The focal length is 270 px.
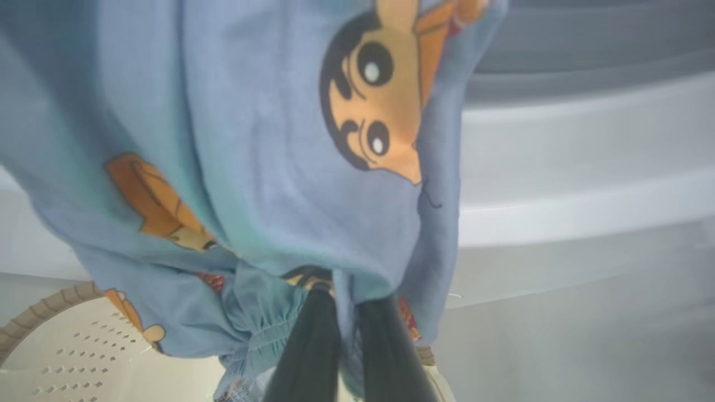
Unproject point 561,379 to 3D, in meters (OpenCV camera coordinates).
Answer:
(0.335, 0.305, 0.432)

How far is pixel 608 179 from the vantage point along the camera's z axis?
119 mm

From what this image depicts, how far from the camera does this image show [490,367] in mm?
395

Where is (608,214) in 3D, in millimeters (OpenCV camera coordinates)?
(122, 10, 130)

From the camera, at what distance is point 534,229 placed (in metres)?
0.142

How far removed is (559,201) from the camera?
130 millimetres

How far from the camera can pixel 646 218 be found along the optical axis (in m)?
0.128

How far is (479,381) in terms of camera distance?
37.9 centimetres

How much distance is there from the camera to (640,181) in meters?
0.117

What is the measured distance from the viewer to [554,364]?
438mm

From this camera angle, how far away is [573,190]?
4.91 inches

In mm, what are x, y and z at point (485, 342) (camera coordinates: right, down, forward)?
(196, 226, 412)
